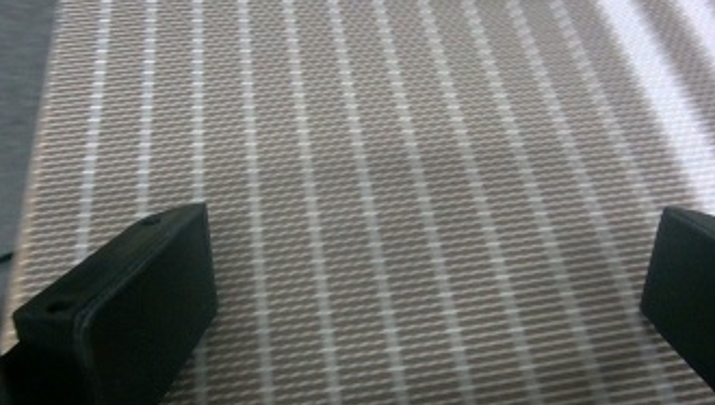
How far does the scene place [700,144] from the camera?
112 mm

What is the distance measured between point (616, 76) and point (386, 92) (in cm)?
6.2

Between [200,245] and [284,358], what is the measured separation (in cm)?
2.9

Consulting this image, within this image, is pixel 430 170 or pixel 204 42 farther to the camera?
pixel 204 42

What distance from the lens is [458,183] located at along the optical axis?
111 mm

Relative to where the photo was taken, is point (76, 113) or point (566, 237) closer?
point (566, 237)

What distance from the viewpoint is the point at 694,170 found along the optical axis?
0.109m

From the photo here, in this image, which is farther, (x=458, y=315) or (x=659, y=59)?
(x=659, y=59)

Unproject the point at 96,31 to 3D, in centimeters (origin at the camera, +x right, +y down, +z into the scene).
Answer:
(-7.3, -4.8, 13.6)

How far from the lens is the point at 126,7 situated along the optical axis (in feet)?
0.458

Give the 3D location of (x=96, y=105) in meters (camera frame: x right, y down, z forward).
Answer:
(-0.067, -0.025, 0.125)

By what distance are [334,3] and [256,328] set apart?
0.093m

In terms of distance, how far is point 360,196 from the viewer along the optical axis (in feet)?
0.362

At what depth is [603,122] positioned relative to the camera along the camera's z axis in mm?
116

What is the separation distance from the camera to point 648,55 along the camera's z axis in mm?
125

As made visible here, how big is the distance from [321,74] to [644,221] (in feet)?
0.287

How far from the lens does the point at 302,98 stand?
123mm

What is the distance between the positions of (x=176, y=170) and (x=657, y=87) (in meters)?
0.125

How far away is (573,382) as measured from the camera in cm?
9.0

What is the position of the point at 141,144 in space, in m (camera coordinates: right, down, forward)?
(-0.053, -0.014, 0.119)
